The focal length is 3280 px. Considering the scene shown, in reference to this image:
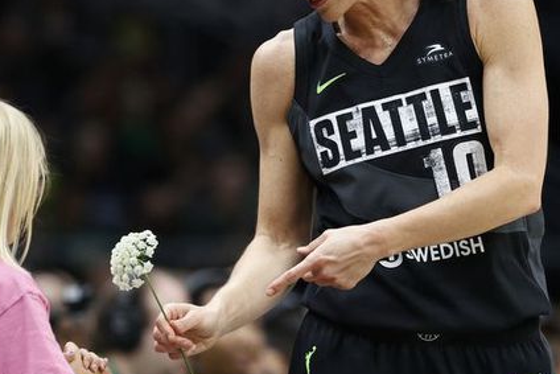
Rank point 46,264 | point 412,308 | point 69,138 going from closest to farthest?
1. point 412,308
2. point 46,264
3. point 69,138

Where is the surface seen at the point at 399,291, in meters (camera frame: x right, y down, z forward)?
(0.27, 0.23, 7.38)

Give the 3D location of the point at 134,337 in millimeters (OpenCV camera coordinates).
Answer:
(-480, 495, 10793)

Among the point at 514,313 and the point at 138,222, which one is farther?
the point at 138,222

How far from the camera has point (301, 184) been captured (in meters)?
8.13

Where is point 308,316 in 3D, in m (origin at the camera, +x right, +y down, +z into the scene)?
(0.07, 0.31, 7.83)

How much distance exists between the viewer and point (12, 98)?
2282 cm

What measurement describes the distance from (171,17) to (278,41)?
1810 centimetres

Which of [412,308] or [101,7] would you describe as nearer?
[412,308]

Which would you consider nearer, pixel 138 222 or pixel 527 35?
pixel 527 35

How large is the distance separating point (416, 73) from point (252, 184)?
49.5 ft

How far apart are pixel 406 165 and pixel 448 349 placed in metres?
0.44

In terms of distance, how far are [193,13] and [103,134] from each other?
11.6ft

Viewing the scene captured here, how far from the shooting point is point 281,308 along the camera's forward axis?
494 inches

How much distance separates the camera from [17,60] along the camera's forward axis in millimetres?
24033

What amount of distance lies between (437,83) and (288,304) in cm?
495

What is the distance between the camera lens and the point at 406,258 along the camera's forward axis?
7416mm

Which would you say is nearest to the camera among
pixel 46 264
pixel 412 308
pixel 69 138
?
pixel 412 308

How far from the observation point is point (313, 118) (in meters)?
7.75

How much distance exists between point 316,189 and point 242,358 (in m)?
4.44

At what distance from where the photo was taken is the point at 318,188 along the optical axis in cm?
790

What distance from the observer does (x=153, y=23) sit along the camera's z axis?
25944 millimetres

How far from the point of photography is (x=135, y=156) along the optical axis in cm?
2305
